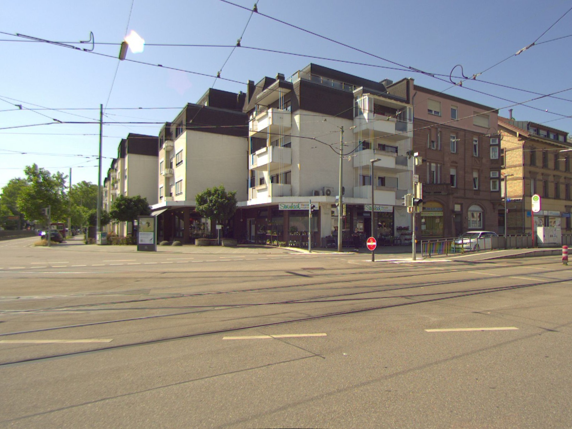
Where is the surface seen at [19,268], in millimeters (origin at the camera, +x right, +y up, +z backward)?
(-9980, -1940, -13333)

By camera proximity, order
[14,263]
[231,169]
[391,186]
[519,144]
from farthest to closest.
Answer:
[519,144]
[231,169]
[391,186]
[14,263]

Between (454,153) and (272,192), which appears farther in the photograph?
(454,153)

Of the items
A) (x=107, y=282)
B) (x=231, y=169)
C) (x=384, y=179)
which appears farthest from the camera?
(x=231, y=169)

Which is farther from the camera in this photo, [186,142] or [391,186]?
[186,142]

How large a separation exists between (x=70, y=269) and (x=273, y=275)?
7579 millimetres

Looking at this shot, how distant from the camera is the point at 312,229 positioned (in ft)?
90.2

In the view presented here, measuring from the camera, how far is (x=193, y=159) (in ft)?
107

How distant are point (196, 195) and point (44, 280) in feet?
61.1

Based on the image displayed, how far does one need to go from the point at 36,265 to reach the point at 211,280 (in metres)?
9.05

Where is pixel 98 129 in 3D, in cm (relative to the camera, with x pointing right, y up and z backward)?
(-1669, 731, -3171)

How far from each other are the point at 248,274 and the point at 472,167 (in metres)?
34.6

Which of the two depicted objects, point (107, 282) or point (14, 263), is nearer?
point (107, 282)

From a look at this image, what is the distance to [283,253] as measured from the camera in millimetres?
21426

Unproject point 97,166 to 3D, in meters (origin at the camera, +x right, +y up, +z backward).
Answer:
(-16.75, 4.14, -31.65)

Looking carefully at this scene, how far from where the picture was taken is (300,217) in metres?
28.2

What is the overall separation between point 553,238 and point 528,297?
75.9 feet

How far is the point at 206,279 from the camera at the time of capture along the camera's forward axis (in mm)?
10215

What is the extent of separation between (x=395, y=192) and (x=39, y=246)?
101 ft

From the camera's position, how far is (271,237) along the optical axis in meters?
29.7

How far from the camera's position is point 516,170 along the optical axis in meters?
43.0

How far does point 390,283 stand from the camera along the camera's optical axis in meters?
9.43

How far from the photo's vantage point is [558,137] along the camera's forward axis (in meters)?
48.5
